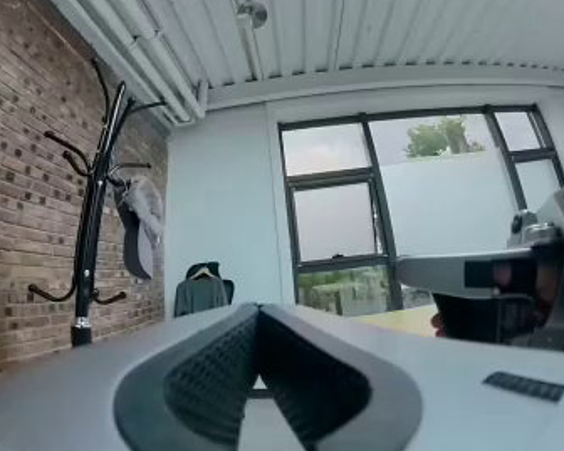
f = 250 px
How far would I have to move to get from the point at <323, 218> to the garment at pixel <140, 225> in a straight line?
~6.8 feet

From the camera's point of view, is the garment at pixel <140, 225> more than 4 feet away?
No.

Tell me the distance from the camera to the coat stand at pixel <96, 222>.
The camera is 1.9 feet from the coat stand at pixel <96, 222>.

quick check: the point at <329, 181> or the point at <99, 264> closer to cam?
The closer one is the point at <99, 264>.

